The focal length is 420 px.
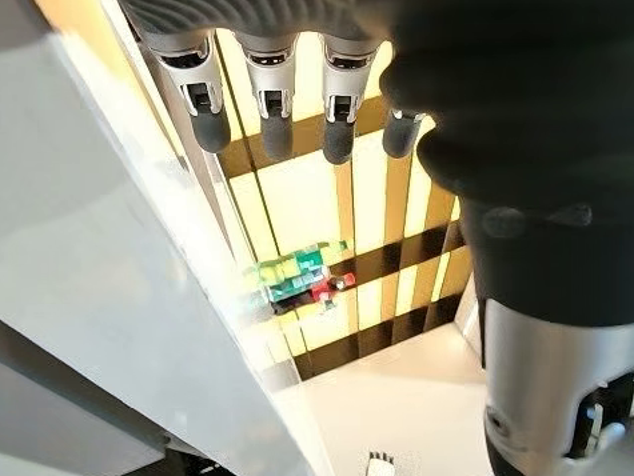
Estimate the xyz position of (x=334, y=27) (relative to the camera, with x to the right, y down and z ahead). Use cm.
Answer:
(0.4, -4.5, 9.0)

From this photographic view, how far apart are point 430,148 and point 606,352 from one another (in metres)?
0.058

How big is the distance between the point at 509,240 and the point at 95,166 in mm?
79

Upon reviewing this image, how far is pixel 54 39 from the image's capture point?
63mm

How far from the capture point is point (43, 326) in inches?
3.88

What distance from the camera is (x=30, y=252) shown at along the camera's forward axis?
0.084 m

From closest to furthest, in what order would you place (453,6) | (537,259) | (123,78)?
(453,6) < (537,259) < (123,78)

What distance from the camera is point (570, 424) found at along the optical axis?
11.2 centimetres

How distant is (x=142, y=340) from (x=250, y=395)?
0.237 feet

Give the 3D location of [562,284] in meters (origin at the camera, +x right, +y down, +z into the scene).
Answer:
(0.046, 0.009, 0.081)

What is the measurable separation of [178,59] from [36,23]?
59 mm

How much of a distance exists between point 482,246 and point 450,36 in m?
0.042

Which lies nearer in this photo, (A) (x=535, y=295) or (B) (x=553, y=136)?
(B) (x=553, y=136)

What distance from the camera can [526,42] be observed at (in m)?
0.056

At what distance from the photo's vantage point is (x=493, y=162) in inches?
2.71

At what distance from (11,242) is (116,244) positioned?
0.063 feet

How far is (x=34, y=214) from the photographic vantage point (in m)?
0.080

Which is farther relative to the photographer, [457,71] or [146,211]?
[146,211]

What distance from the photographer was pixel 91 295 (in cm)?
9.9

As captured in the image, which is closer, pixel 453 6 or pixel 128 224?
pixel 453 6

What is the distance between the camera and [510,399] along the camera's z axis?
0.381 feet

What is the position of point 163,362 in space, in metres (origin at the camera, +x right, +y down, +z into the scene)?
(-0.048, 0.039, 0.130)

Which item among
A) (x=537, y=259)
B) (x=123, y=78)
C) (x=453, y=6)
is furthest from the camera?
(x=123, y=78)
